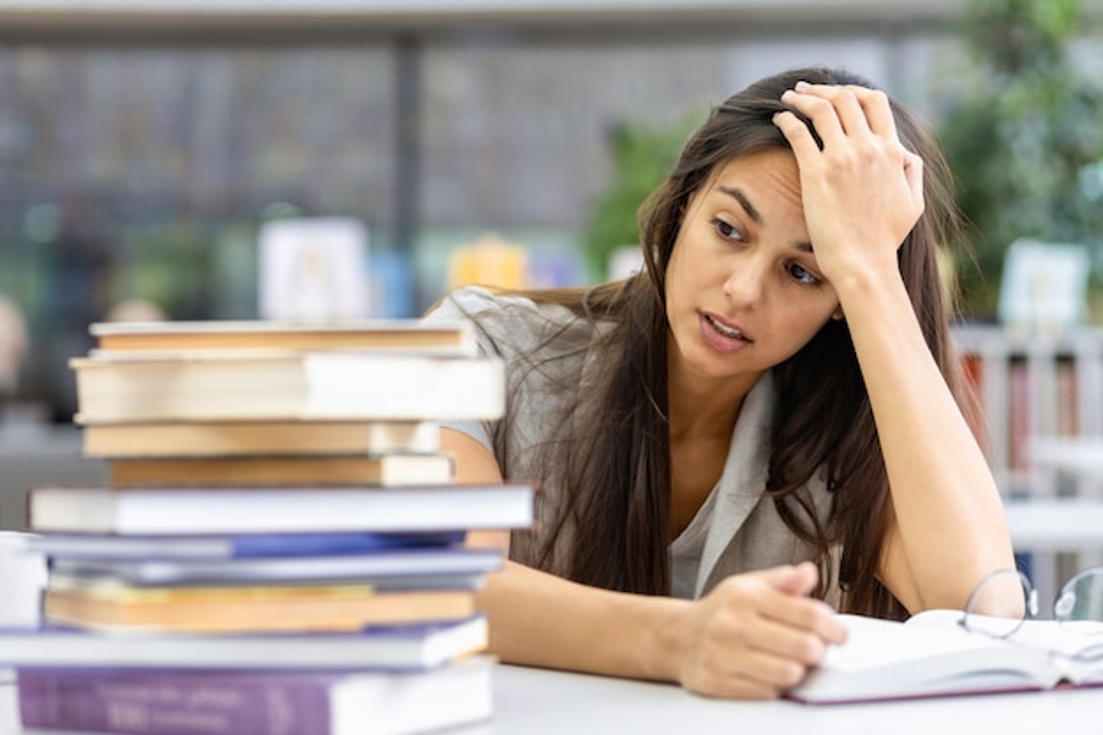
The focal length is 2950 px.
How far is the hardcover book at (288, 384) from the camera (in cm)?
141.6
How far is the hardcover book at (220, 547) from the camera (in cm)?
140.9
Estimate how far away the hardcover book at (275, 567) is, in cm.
140.6
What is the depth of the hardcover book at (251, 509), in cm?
140.9
